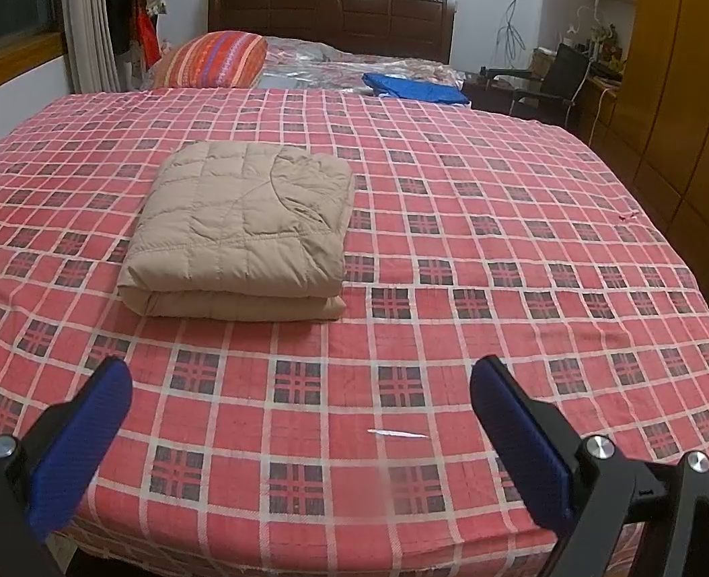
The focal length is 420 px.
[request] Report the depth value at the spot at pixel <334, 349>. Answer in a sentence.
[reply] The camera is 41 cm from the spot at pixel <334, 349>.
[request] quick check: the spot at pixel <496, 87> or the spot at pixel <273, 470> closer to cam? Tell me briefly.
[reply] The spot at pixel <273, 470>.
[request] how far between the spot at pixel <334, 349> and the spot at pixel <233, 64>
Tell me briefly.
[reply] Best guess: 168 cm.
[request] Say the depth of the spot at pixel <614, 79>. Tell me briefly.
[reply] Roughly 204 cm.
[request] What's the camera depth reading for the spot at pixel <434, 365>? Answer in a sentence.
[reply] It's roughly 40 cm from the lens.
